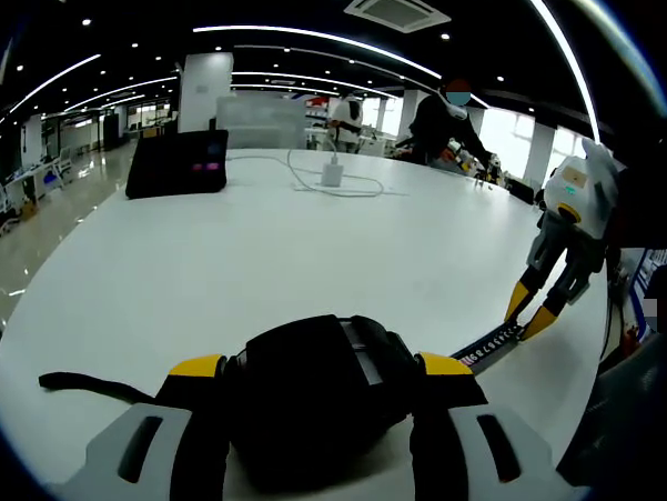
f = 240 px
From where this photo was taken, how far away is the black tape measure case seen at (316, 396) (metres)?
0.061 m
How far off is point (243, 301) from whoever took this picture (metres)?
0.199 m
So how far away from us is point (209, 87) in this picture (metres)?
3.324 m
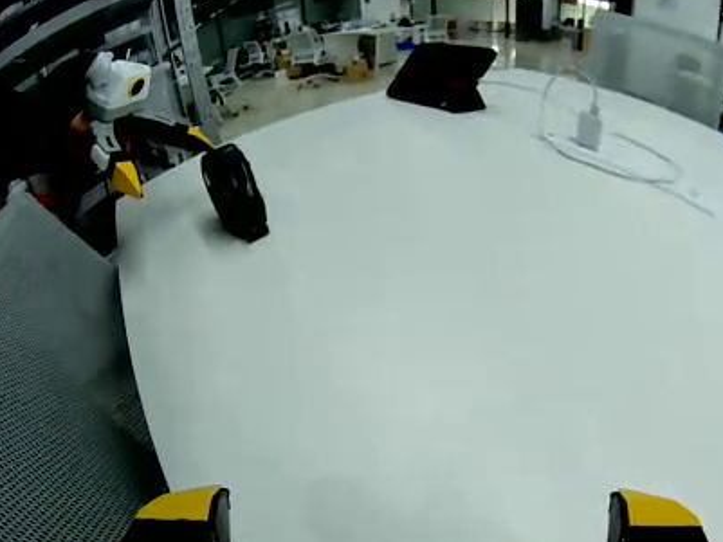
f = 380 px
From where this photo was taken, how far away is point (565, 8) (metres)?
4.018 m
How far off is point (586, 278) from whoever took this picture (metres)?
0.268 m
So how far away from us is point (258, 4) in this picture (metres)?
4.322 m
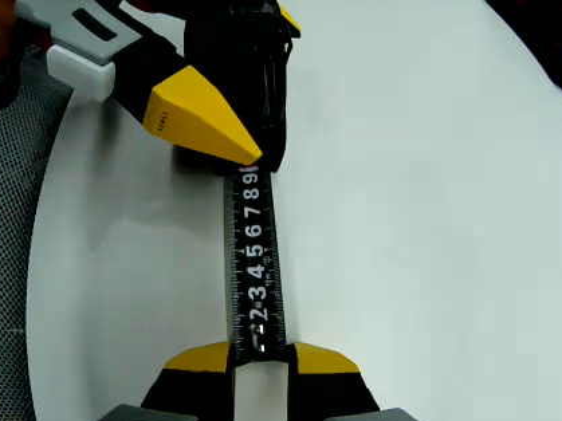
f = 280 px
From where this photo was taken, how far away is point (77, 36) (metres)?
0.070 m
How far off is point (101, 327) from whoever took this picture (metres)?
0.127 m
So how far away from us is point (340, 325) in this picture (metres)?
0.133 m
